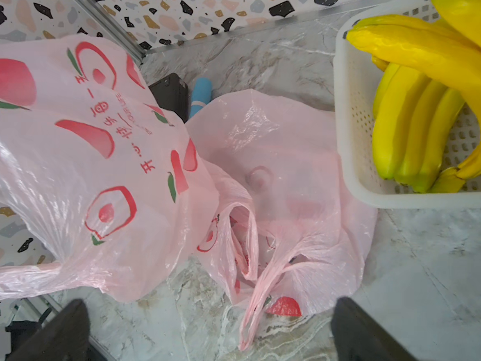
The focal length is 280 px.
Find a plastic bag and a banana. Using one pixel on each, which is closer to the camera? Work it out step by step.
Plastic bag: at (284, 247), depth ≈ 39.5 cm
Banana: at (399, 102), depth ≈ 31.3 cm
Comparison: 31.3 < 39.5
Answer: banana
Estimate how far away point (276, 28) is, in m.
0.62
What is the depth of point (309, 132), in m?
0.47
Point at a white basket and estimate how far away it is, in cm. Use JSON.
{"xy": [355, 93], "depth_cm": 37.1}
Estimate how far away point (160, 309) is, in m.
0.49
